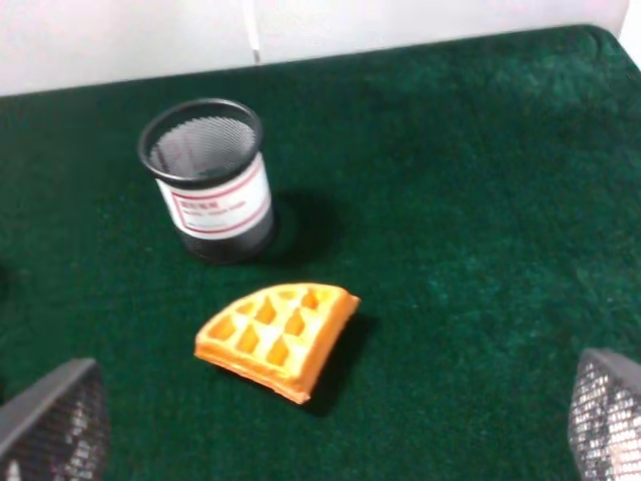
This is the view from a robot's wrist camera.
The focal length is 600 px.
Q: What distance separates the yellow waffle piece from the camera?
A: 0.398 m
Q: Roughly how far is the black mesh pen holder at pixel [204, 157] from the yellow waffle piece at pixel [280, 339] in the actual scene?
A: 0.185 m
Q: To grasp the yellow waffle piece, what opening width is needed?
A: 0.074 m
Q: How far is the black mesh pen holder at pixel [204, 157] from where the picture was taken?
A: 0.503 m
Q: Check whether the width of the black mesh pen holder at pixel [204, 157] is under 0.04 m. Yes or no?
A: no
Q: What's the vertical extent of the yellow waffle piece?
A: 0.037 m
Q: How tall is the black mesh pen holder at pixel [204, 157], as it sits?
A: 0.098 m
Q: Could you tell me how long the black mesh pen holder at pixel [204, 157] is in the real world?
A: 0.129 m
